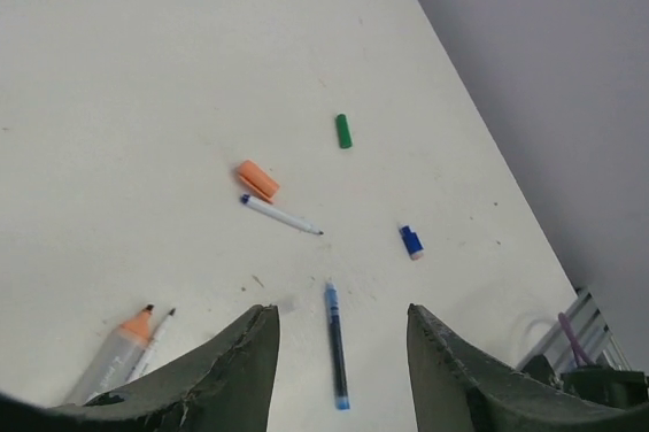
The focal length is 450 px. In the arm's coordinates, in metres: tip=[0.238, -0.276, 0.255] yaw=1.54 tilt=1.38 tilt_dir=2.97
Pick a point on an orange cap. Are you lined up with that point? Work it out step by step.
Orange cap: at (257, 180)
Where the gripper would land if lowered vertically: (159, 400)
Gap right in the image ~ 0.046 m
Gap up in the image ~ 0.195 m
Image right, in the arm's axes = (cos(yaw), sin(yaw)) = (cos(1.54), sin(1.54)) = (0.031, 1.000)
Image up, in the arm's axes = (-sin(yaw), cos(yaw)) = (-1.000, 0.031)
Move = gap right * image right + gap up * image up = 0.046 * (0.031, 1.000) + 0.195 * (-1.000, 0.031) = (-0.194, 0.052) m
New position = tip + move = (0.238, -0.276) + (-0.194, 0.052) = (0.044, -0.224) m
Length of the move = sqrt((-0.194)**2 + 0.052**2) = 0.201 m
Lined up (within 0.02 m)? 0.201 >= 0.02, so no
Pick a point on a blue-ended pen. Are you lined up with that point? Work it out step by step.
Blue-ended pen: at (332, 295)
Where the gripper would land if lowered vertically: (159, 400)
Gap right in the image ~ 0.140 m
Gap up in the image ~ 0.109 m
Image right, in the arm's axes = (cos(yaw), sin(yaw)) = (cos(1.54), sin(1.54)) = (0.031, 1.000)
Image up, in the arm's axes = (-sin(yaw), cos(yaw)) = (-1.000, 0.031)
Move = gap right * image right + gap up * image up = 0.140 * (0.031, 1.000) + 0.109 * (-1.000, 0.031) = (-0.105, 0.143) m
New position = tip + move = (0.238, -0.276) + (-0.105, 0.143) = (0.133, -0.133) m
Length of the move = sqrt((-0.105)**2 + 0.143**2) = 0.177 m
Lined up (within 0.02 m)? 0.177 >= 0.02, so no
